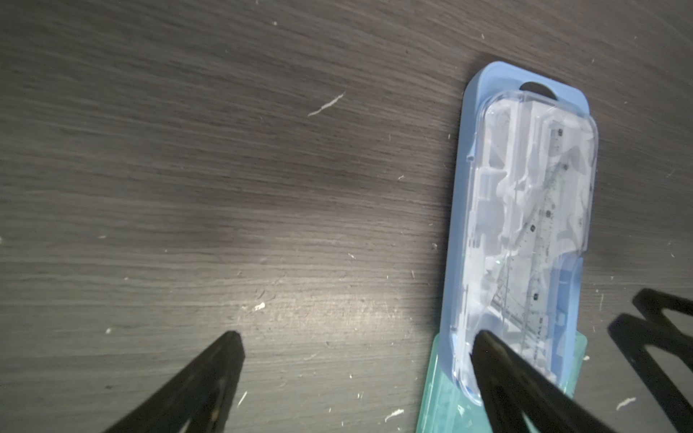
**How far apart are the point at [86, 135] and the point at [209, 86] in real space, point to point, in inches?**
2.2 in

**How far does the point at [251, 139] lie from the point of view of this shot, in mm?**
It's roughly 128 mm from the lens.

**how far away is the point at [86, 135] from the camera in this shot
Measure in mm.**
108 mm or so.

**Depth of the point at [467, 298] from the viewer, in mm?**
Its depth is about 151 mm.

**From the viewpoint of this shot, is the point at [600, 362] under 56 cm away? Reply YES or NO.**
YES

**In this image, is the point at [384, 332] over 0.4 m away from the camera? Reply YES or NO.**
NO

